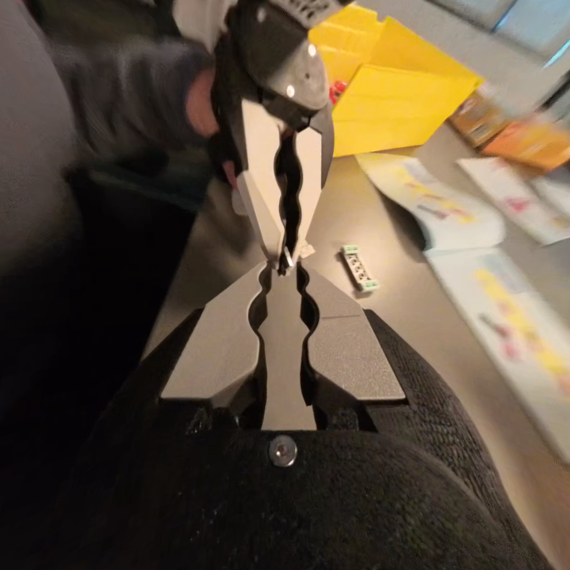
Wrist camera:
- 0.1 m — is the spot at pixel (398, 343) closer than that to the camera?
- yes
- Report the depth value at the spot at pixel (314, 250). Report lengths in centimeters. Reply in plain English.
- From where the picture was taken, the spot at pixel (314, 250) is about 22.5 cm away.
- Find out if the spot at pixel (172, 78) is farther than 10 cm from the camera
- yes
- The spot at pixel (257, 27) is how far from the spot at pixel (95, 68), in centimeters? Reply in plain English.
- The distance separating the spot at pixel (95, 68) and the spot at pixel (257, 27) is roughly 16.4 cm.
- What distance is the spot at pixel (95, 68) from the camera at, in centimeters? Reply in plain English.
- In this image, the depth of the spot at pixel (95, 68) is roughly 20.6 cm.
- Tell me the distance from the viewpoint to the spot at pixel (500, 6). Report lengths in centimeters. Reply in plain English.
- The spot at pixel (500, 6) lies at roughly 208.9 cm from the camera.
